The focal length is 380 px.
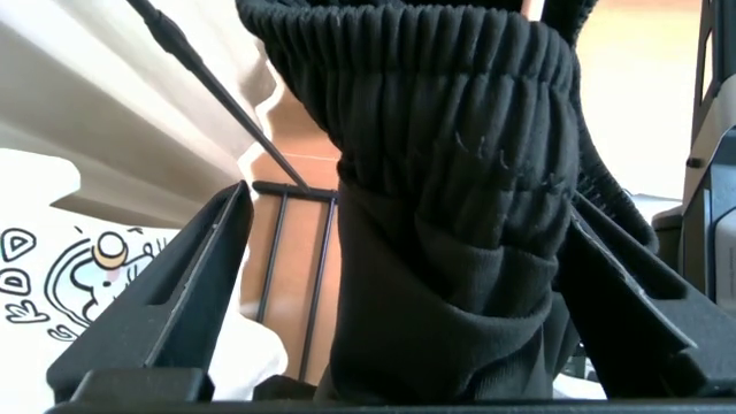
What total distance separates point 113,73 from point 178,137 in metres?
0.209

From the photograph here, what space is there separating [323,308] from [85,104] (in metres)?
0.799

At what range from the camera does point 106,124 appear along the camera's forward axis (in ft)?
2.205

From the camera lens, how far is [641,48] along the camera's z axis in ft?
4.181

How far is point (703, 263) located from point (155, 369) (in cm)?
43.0

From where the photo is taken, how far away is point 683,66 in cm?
123.8

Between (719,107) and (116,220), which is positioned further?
(116,220)

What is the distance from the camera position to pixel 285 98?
137.8cm

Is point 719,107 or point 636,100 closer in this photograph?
point 719,107

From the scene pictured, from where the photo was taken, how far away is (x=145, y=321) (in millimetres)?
93

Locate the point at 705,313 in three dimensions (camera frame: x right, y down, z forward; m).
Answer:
(0.089, 0.028, 0.098)

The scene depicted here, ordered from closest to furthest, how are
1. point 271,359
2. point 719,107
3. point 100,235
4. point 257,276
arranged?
1. point 719,107
2. point 100,235
3. point 271,359
4. point 257,276

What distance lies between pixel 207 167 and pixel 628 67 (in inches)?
54.53

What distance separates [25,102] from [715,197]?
2.859ft

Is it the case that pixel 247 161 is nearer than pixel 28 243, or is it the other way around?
pixel 28 243

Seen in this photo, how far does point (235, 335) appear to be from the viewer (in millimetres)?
767

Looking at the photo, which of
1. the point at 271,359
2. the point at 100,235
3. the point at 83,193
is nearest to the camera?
the point at 100,235

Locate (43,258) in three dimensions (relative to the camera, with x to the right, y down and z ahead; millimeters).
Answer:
(-354, 58, 406)

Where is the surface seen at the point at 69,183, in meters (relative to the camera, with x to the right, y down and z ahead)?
(-0.421, -0.032, 0.526)

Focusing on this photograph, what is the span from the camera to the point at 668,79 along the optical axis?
1235 millimetres

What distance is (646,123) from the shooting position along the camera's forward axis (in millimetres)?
1212

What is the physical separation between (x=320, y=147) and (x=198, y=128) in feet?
1.336

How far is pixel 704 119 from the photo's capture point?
37.6cm
